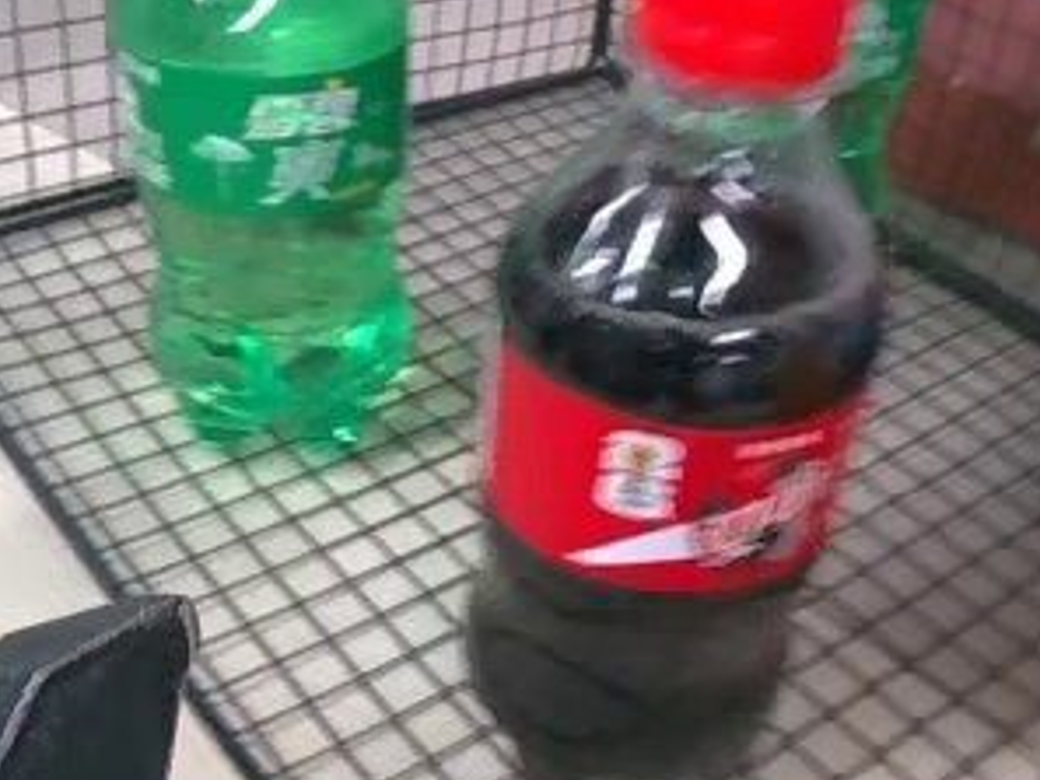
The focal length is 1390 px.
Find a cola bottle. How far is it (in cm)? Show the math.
Position in the image: (684, 355)
Opposite edges: (497, 329), (874, 361)
Apparent size = √((874 - 497)² + (361 - 329)²) = 378 px
Physical size ≈ 5.8 cm
Distance = focal length × physical size / apparent size = 1390 × 5.8 / 378 = 21.3 cm
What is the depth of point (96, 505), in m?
0.32
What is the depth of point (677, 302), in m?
0.20
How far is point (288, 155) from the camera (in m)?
0.28
